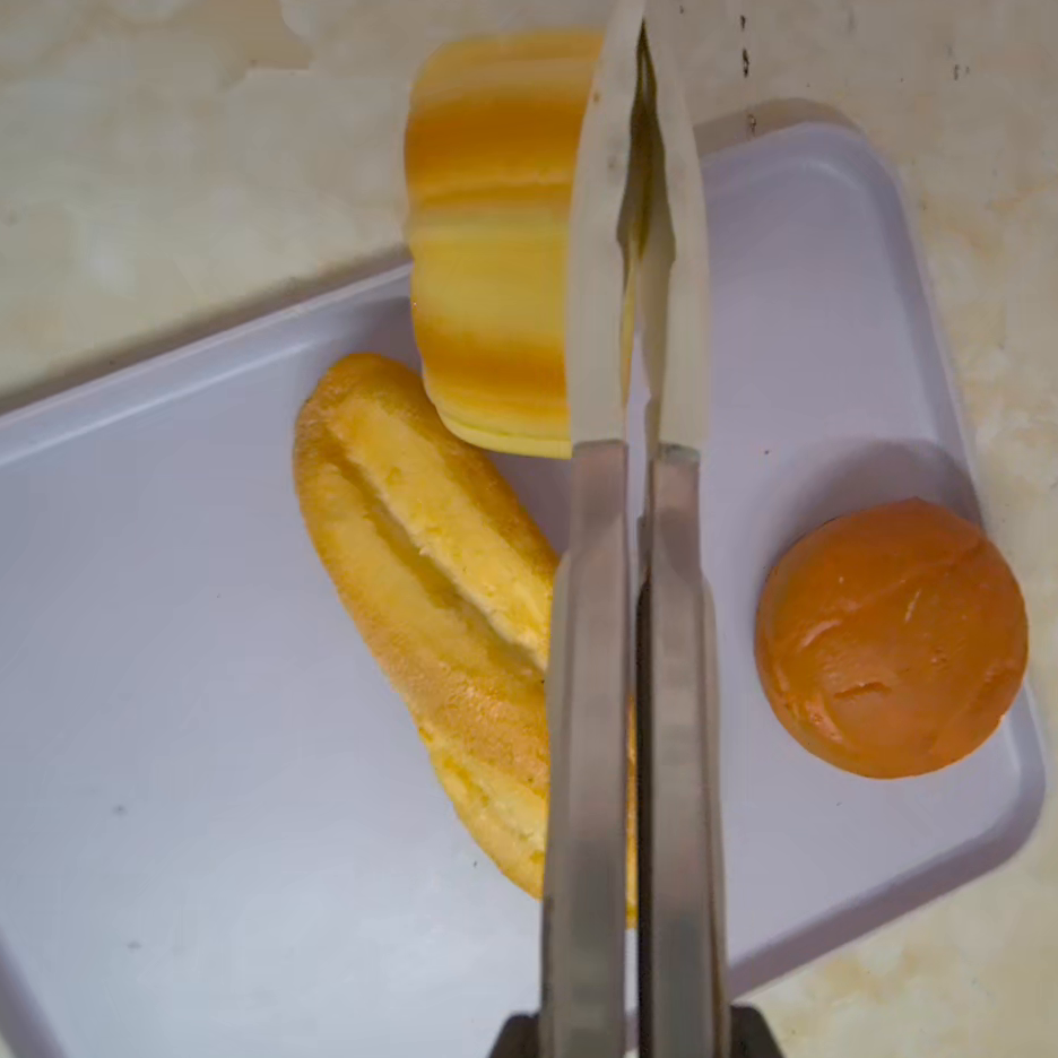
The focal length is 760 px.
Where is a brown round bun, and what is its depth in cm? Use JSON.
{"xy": [890, 607], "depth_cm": 24.0}
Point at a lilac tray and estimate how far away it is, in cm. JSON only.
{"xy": [241, 937], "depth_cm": 26.7}
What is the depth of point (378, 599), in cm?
21.8
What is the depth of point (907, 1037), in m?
0.321
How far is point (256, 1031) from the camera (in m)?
0.272
